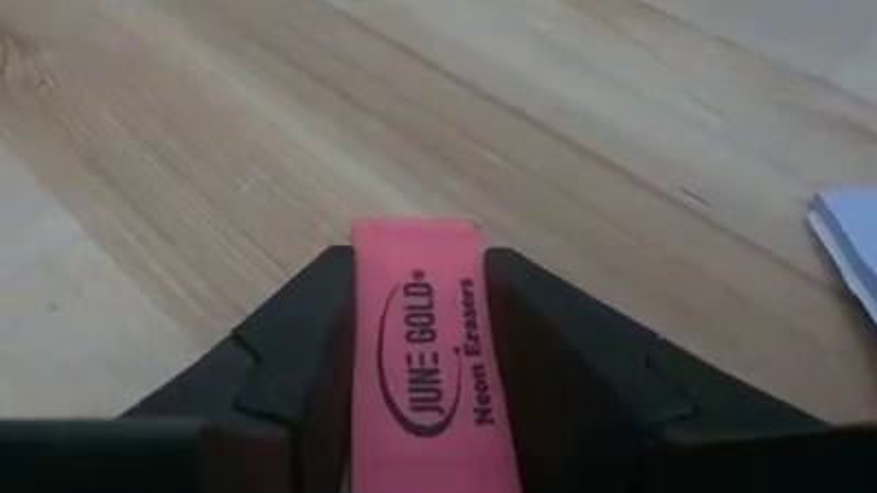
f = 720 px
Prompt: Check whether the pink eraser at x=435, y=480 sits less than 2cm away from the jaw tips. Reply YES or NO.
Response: NO

